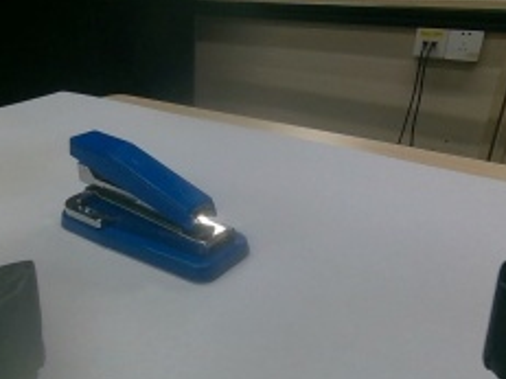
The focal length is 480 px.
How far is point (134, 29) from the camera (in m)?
1.20
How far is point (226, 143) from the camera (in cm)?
47.7
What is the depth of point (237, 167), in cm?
42.3
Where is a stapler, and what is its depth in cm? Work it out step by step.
Position in the image: (139, 211)
Endpoints: (133, 256), (170, 169)
Apparent size = √((170 − 133)² + (256 − 169)²) = 95 px
Physical size ≈ 5.8 cm
Depth = focal length × physical size / apparent size = 480 × 5.8 / 95 = 29.3 cm
